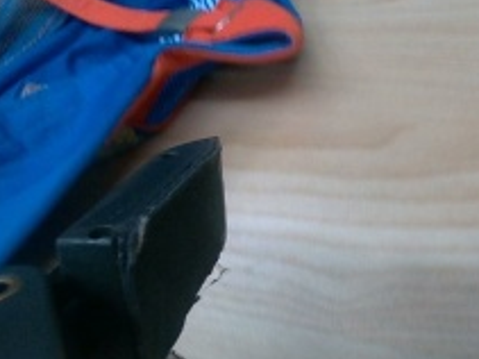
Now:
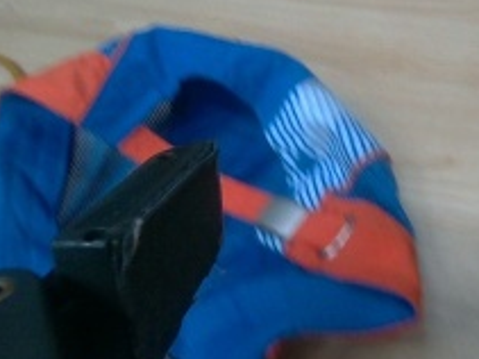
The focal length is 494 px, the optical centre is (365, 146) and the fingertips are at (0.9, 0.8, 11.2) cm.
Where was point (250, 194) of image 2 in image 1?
[153, 14]
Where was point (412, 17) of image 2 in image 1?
out of view
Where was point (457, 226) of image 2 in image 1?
[346, 29]
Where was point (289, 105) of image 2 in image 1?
out of view
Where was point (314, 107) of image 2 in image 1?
out of view
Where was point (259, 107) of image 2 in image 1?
out of view
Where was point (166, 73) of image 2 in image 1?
out of view
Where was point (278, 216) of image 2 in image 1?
[175, 20]
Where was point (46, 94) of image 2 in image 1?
out of view
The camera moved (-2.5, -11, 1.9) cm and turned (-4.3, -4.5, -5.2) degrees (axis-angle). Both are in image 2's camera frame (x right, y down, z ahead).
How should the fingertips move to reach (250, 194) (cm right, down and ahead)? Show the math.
Match in image 1: (153, 14)
Lens distortion: small
Corrected for the turn = (153, 14) rotated by (4.3, 4.5, 5.2) degrees = (207, -39)
Disparity in y = -39 - 194 = -233 px
Pixels from centre = -39 - 146 = -185 px
Depth = (focal length × move down - pixels from centre × move ahead) / disparity = (494 × (-11) - (-185) × 1.9) / (-233) = (-5434 - (-351.5)) / (-233) = -5082.5 / (-233) = 21.8 cm
Right of the camera = (x - centre x) × depth / focal length = (250 - 365) × 21.8 / 494 = -5.1 cm
Down from the camera = (y - centre y) × depth / focal length = (194 - 146) × 21.8 / 494 = 2.1 cm
Offset = (right, down, depth) - fingertips = (-5.1, 2.1, 21.8) - (0.9, 0.8, 11.2) = (-6.0, 1.3, 10.6) cm
Is that point where the fingertips would close? no
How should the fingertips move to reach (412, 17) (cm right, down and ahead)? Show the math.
Match in image 1: out of view, so can't triangulate
Estimated depth ≈ 31.1 cm
Right of the camera = (x - centre x) × depth / focal length = (412 - 365) × 31.1 / 494 = 3.0 cm
Down from the camera = (y - centre y) × depth / focal length = (17 - 146) × 31.1 / 494 = -8.1 cm
Offset = (right, down, depth) - fingertips = (3.0, -8.1, 31.1) - (0.9, 0.8, 11.2) = (2.1, -8.9, 19.9) cm
Is that point where the fingertips would close? no
